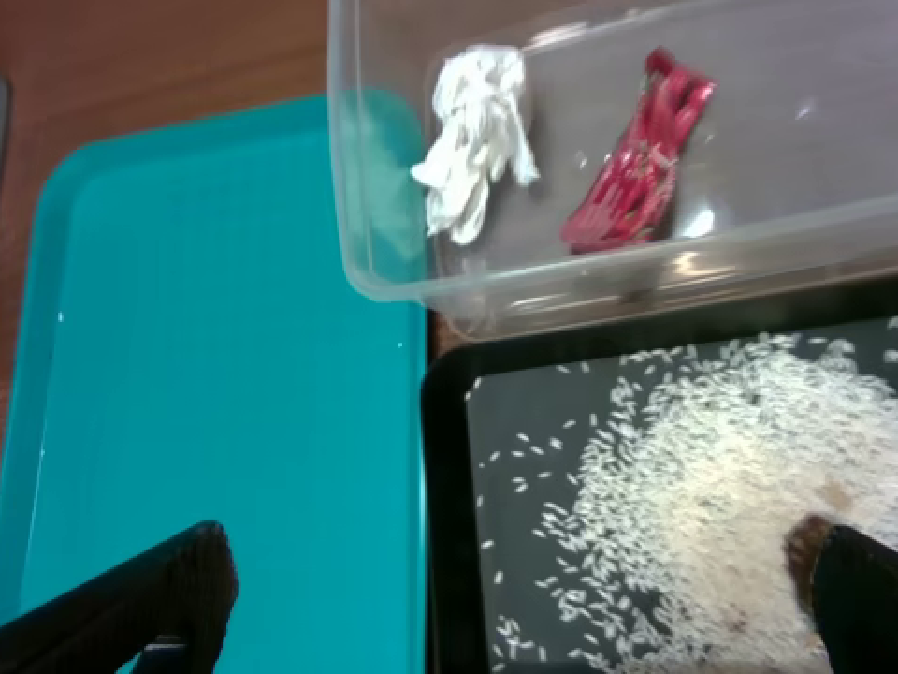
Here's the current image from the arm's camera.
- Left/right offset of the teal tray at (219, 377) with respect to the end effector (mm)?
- 193mm to the left
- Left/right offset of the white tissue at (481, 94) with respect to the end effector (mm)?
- 22mm to the left
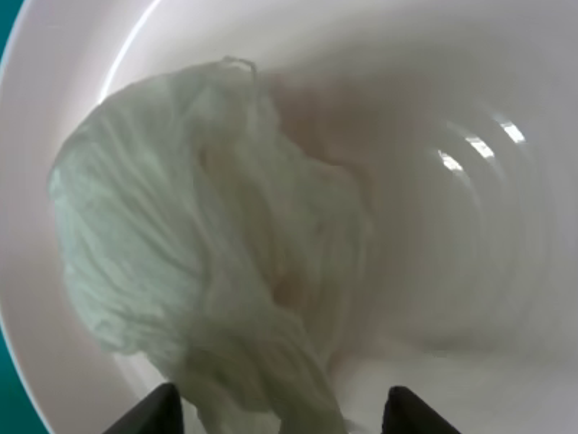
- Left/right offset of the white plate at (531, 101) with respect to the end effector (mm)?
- 54mm to the right
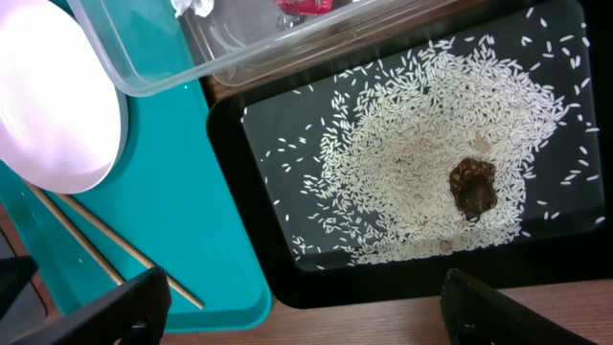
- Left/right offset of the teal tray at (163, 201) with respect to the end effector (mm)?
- 146mm to the left
